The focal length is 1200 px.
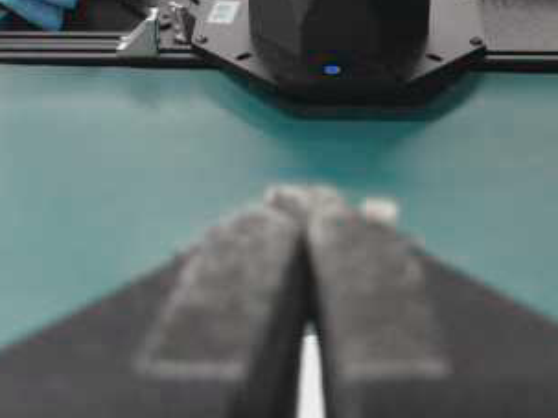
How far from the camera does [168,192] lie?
560 millimetres

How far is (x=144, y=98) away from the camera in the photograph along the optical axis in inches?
24.91

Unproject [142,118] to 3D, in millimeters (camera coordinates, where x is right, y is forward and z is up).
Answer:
(-70, 616, 46)

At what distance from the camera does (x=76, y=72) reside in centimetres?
65.5

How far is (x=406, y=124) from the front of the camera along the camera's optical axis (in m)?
0.614

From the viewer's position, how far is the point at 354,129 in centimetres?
61.0

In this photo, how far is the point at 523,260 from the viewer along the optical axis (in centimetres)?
51.8

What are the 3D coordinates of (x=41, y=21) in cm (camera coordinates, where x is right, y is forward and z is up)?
(-13.9, 70.6, 11.0)

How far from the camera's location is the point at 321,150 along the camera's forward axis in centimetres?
59.3

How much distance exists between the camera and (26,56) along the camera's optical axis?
0.668 metres

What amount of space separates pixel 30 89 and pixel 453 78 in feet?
0.737

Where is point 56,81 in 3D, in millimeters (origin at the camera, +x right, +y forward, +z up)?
(-119, 647, 68)

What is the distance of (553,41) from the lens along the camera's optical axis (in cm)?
68.3
